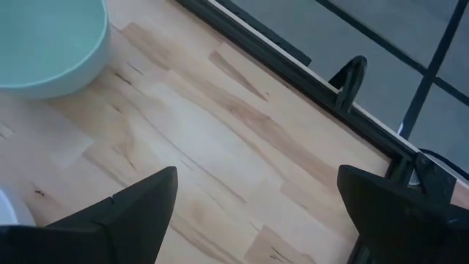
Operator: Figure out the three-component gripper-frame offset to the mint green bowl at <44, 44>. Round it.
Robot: Approximately 25 centimetres to the left, 6 centimetres up and 22 centimetres forward.
